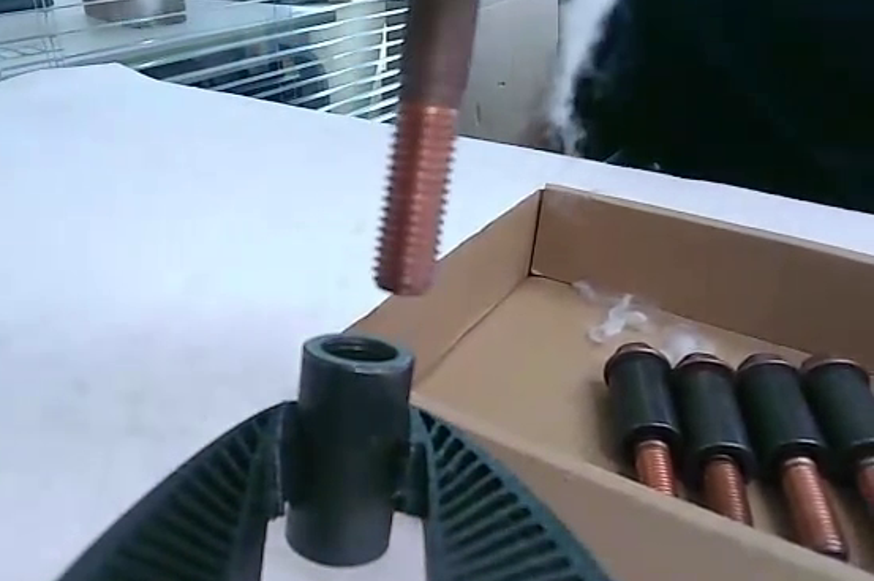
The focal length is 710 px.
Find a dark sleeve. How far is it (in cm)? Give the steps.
Position in the image: (345, 447)
Endpoints: (329, 564), (362, 335)
Size in pixels = √((362 - 329)² + (564 - 335)²) = 231 px
True size ≈ 4.1 cm
Distance = focal length × true size / size in pixels = 710 × 4.1 / 231 = 12.6 cm
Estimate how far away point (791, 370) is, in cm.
22.1
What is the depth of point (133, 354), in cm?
26.7
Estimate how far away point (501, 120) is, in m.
1.617
